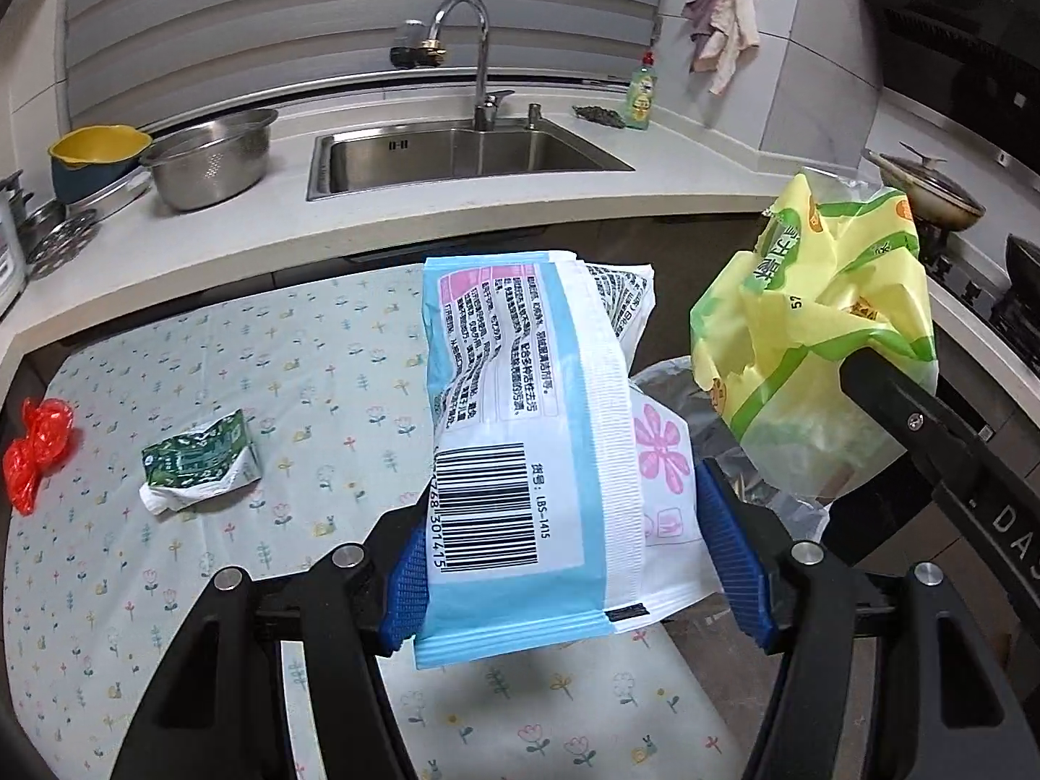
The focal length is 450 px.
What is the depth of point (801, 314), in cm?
14.6
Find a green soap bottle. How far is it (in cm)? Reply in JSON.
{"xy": [639, 100], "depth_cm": 103.4}
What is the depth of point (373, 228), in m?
0.513
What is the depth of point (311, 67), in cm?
75.4
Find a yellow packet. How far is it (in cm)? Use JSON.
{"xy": [832, 279], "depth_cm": 15.5}
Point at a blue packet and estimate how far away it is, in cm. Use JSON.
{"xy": [535, 528], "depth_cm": 8.9}
